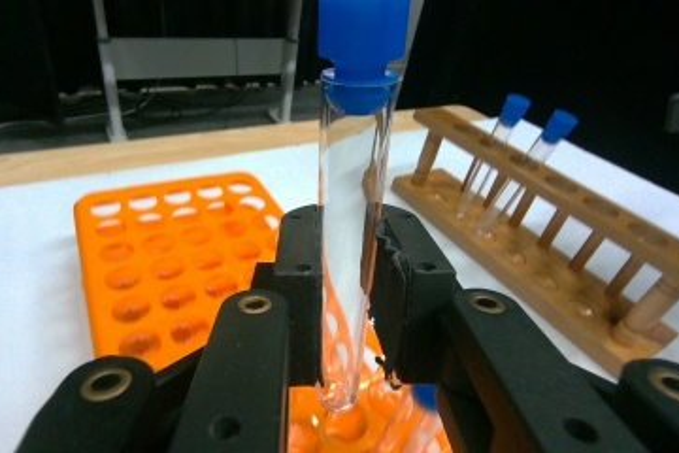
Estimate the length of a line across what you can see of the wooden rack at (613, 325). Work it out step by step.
True size ≈ 21.3 cm
Edges: (421, 156), (661, 316)
Size in the image = sqrt((661 - 421)^2 + (316 - 156)^2) = 288 px
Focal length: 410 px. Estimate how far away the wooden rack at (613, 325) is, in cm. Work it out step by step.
Distance from the camera = focal length * true size / size in the image = 410 * 21.3 / 288 = 30.3 cm
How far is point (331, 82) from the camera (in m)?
0.07
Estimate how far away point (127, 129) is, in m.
1.77
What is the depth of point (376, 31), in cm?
6.0
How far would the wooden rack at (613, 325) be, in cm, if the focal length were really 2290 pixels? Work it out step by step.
Distance from the camera = focal length * true size / size in the image = 2290 * 21.3 / 288 = 169.4 cm
